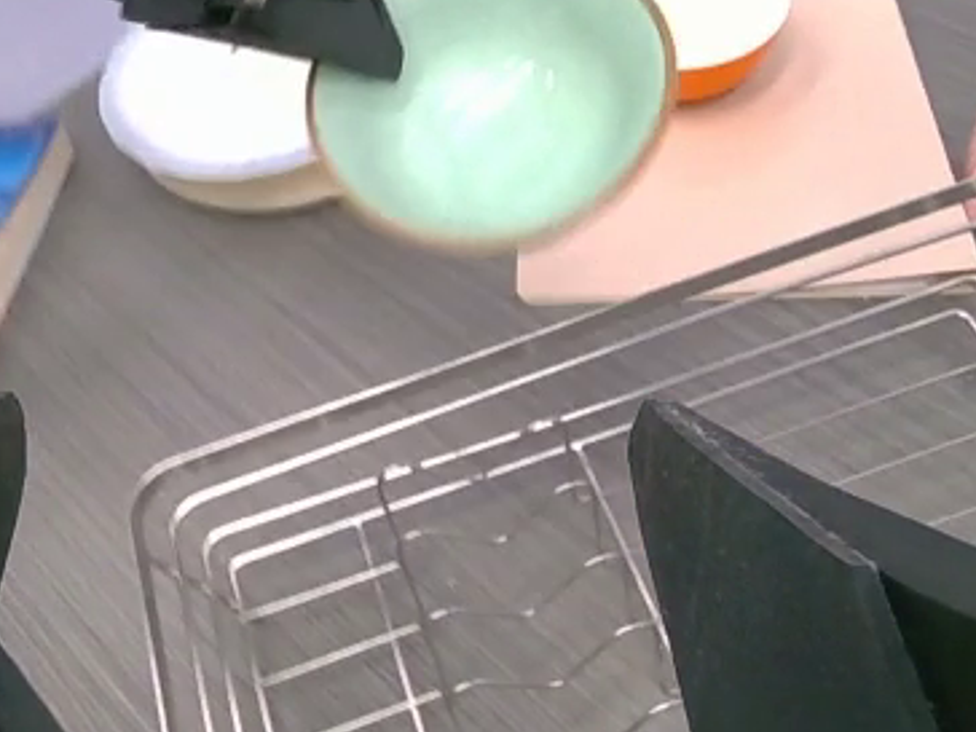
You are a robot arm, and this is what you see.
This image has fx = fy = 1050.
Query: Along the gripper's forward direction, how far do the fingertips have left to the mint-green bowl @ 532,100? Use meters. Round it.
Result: Approx. 0.21m
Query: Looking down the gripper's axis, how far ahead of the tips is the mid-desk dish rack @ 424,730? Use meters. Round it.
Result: Approx. 0.07m
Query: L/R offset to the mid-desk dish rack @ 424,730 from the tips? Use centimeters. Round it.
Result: Right 4cm
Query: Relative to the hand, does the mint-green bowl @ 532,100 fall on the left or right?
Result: Right
